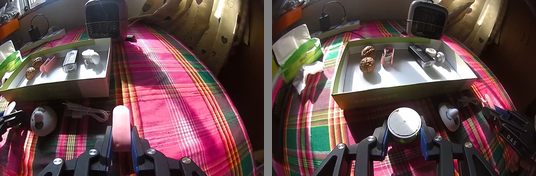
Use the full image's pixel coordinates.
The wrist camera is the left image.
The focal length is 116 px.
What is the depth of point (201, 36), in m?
0.439
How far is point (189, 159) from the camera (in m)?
0.062
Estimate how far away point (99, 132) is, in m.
0.130
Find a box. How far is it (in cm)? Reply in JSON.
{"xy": [61, 87], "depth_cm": 14.2}
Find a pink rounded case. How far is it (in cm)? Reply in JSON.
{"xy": [121, 125], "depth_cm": 11.0}
